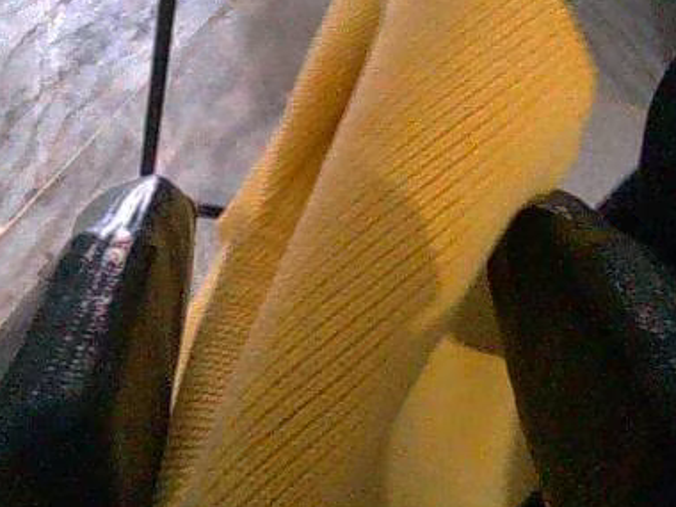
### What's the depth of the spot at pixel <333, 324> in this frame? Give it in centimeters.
around 7.2 cm

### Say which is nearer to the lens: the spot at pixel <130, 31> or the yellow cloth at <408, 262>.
the yellow cloth at <408, 262>

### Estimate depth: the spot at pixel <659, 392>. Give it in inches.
around 2.6 in

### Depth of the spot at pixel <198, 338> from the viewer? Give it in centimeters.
around 8.9 cm

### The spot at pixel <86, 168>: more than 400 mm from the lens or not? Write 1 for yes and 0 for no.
1

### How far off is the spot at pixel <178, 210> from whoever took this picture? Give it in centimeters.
around 8.5 cm

